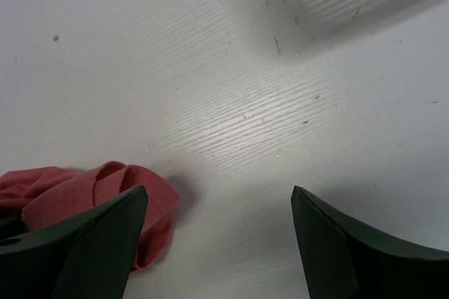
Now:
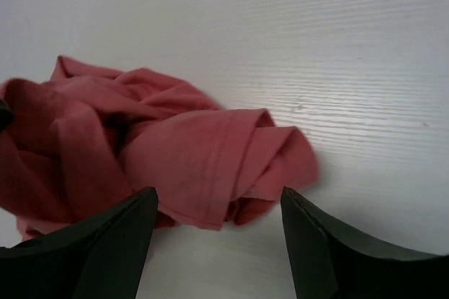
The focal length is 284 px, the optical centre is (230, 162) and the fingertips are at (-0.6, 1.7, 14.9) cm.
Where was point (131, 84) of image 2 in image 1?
[3, 189]
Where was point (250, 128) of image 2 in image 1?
[92, 182]
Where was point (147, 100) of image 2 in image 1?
[23, 195]
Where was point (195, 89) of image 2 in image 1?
[62, 169]
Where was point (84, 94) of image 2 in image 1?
out of view
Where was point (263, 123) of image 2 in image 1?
[108, 175]
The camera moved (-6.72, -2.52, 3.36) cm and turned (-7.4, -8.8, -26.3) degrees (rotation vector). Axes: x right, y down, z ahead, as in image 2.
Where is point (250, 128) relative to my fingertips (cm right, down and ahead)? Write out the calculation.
Same point in image 1: (92, 182)
Lens distortion: small
With the camera's turn undone = (92, 182) rotated by (7.4, 8.8, 26.3) degrees = (153, 96)
Shift in x = 153 - 250 = -97 px
Pixels from centre = 153 - 230 = -77 px
Depth = (focal length * move right - pixels from centre * move ahead) / shift = (284 * (-6.72) - (-77) * 3.36) / (-97) = (-1908.48 - (-258.72)) / (-97) = -1649.76 / (-97) = 17.0 cm
Right of the camera = (x - centre x) * depth / focal length = (250 - 230) * 17.0 / 284 = 1.2 cm
Down from the camera = (y - centre y) * depth / focal length = (128 - 162) * 17.0 / 284 = -2.0 cm
Offset = (right, down, depth) - fingertips = (1.2, -2.0, 17.0) - (-0.6, 1.7, 14.9) = (1.8, -3.7, 2.1) cm
Between the fingers? no
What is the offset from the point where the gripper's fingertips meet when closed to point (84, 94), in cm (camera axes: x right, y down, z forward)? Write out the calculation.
Same point in image 1: out of view, so can't triangulate
Depth: about 22.4 cm
Right of the camera: about -11.7 cm
Down from the camera: about -5.4 cm
Offset = (right, down, depth) - fingertips = (-11.7, -5.4, 22.4) - (-0.6, 1.7, 14.9) = (-11.1, -7.1, 7.5) cm
Between the fingers? no
